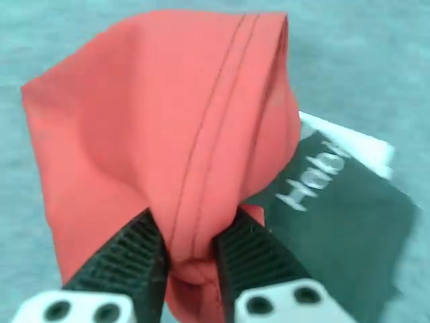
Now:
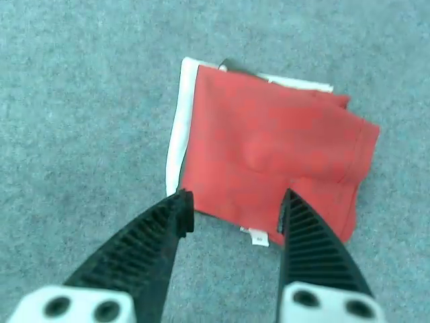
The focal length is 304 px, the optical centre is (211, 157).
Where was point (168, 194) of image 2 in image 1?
hidden
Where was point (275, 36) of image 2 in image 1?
[326, 60]
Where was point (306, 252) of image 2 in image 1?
on the gripper
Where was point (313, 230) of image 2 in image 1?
on the gripper
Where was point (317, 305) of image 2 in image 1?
on the gripper
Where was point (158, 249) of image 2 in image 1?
on the gripper
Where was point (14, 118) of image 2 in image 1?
out of view
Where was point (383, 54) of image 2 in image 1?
out of view
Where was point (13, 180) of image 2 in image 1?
out of view
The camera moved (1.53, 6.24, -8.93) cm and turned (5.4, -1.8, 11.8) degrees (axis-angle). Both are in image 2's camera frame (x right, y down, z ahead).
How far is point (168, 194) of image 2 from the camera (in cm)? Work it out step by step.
In image 1: hidden, so can't triangulate
Depth ~ 29.4 cm
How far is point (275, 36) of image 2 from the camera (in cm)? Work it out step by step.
In image 1: (326, 60)
Lens distortion: small
Corrected for the turn = (326, 60) rotated by (-5.4, 1.8, -11.8) degrees = (314, 68)
Disparity in x = 314 - 275 = 39 px
Pixels from centre = 314 - 211 = 103 px
Depth = (focal length * move right - pixels from centre * move ahead) / disparity = (304 * 1.53 - 103 * (-8.93)) / 39 = (465.12 - (-919.79)) / 39 = 1384.91 / 39 = 35.5 cm
